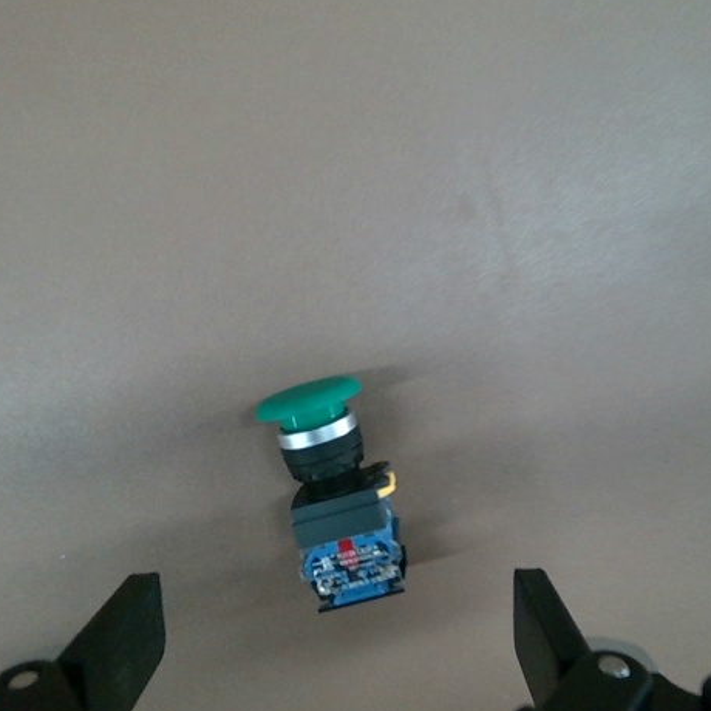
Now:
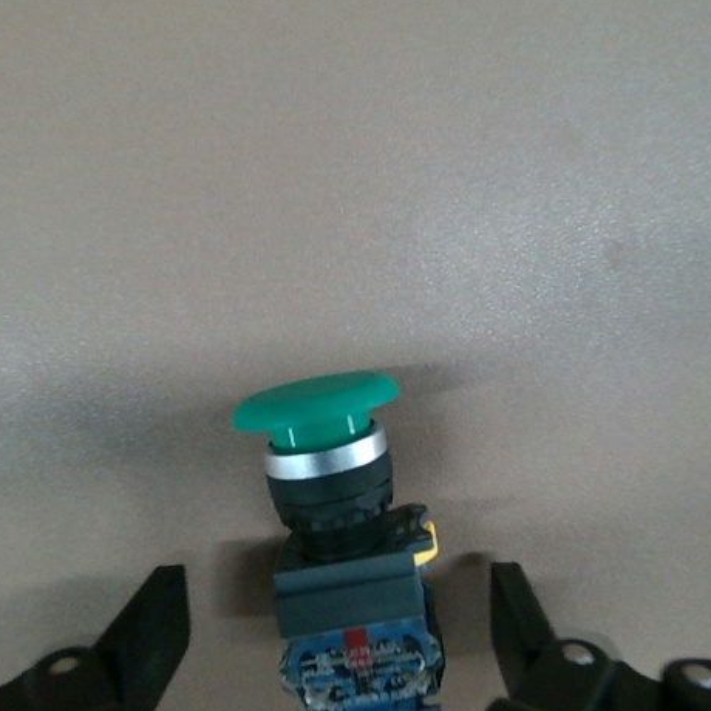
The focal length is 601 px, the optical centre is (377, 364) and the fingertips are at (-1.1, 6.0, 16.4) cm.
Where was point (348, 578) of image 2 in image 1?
[338, 508]
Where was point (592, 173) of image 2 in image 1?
[483, 229]
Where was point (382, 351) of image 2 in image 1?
[352, 360]
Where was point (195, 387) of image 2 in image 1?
[227, 395]
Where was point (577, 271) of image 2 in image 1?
[478, 296]
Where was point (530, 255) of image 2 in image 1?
[445, 288]
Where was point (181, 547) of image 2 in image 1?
[227, 502]
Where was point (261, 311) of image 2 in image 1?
[266, 341]
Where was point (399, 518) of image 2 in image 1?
[370, 471]
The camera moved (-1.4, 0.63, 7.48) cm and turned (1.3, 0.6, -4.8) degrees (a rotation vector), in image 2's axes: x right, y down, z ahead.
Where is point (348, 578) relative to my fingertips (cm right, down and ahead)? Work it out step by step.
Same point in image 1: (338, 508)
Lens distortion: small
With the camera's turn undone = (338, 508) rotated by (-1.3, -0.6, 4.8) degrees = (319, 519)
Shift in y = 519 - 578 = -59 px
Pixels from centre = 519 - 364 = 155 px
Depth = (focal length · move down - pixels from centre · move ahead) / shift = (601 · 0.63 - 155 · 7.48) / (-59) = (378.63 - 1159.4) / (-59) = -780.77 / (-59) = 13.2 cm
Right of the camera = (x - centre x) · depth / focal length = (348 - 377) · 13.2 / 601 = -0.6 cm
Down from the camera = (y - centre y) · depth / focal length = (578 - 364) · 13.2 / 601 = 4.7 cm
From the fingertips = (right, down, depth) - fingertips = (-0.6, 4.7, 13.2) - (-1.1, 6.0, 16.4) = (0.5, -1.3, -3.2) cm
Between the fingers? maybe
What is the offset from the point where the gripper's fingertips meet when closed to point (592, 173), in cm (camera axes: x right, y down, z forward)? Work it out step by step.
Same point in image 1: (483, 229)
Lens distortion: small
With the camera's turn undone = (483, 229) rotated by (-1.3, -0.6, 4.8) degrees = (486, 252)
Shift in x = 486 - 592 = -106 px
Pixels from centre = 486 - 377 = 109 px
Depth = (focal length · move right - pixels from centre · move ahead) / shift = (601 · (-1.4) - 109 · 7.48) / (-106) = (-841.4 - 815.32) / (-106) = -1656.72 / (-106) = 15.6 cm
Right of the camera = (x - centre x) · depth / focal length = (592 - 377) · 15.6 / 601 = 5.6 cm
Down from the camera = (y - centre y) · depth / focal length = (173 - 364) · 15.6 / 601 = -5.0 cm
From the fingertips = (right, down, depth) - fingertips = (5.6, -5.0, 15.6) - (-1.1, 6.0, 16.4) = (6.7, -11.0, -0.8) cm
Between the fingers? no
